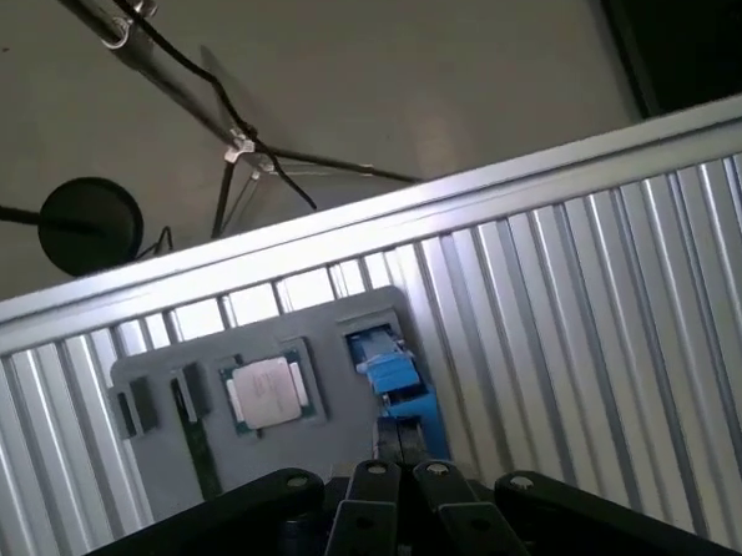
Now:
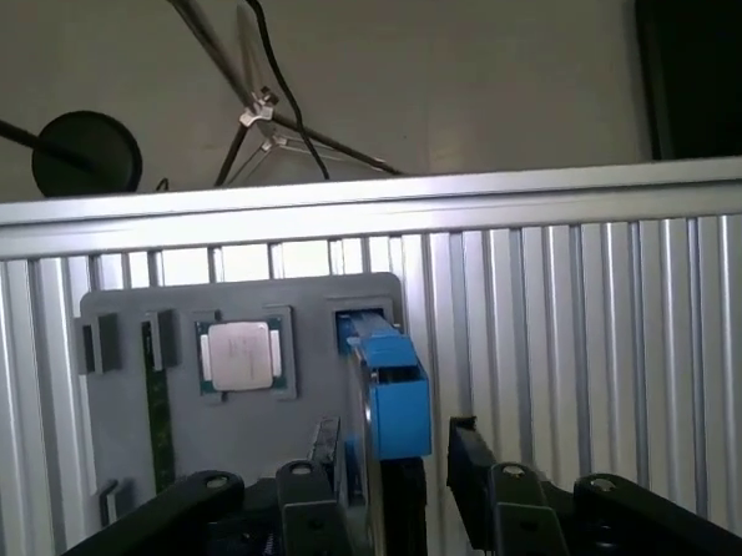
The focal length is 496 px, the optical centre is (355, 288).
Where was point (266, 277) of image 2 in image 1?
[276, 313]
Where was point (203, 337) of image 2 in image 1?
[229, 382]
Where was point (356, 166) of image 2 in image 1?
[345, 176]
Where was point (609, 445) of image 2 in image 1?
[635, 407]
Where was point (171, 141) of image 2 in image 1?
[165, 189]
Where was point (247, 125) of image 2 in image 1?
[233, 161]
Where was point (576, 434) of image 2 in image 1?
[602, 403]
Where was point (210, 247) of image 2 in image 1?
[218, 296]
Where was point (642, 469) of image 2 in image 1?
[673, 424]
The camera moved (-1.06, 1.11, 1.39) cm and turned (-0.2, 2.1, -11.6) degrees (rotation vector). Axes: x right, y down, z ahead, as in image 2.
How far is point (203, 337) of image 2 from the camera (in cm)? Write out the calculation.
Match in image 1: (229, 382)
Lens distortion: small
With the camera's turn undone = (229, 382) rotated by (0.2, -2.1, 11.6) degrees = (193, 352)
Disparity in y = 352 - 337 = 15 px
Pixels from centre = 352 - 288 = 64 px
Depth = (focal length * move down - pixels from centre * move ahead) / disparity = (496 * 1.11 - 64 * 1.39) / 15 = (550.56 - 88.96) / 15 = 461.6 / 15 = 30.8 cm
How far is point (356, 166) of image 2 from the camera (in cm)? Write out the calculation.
Match in image 1: (345, 176)
Lens distortion: small
With the camera's turn undone = (345, 176) rotated by (0.2, -2.1, 11.6) degrees = (350, 173)
Disparity in y = 173 - 166 = 7 px, too small to triangulate
Depth by eye: about 113.5 cm
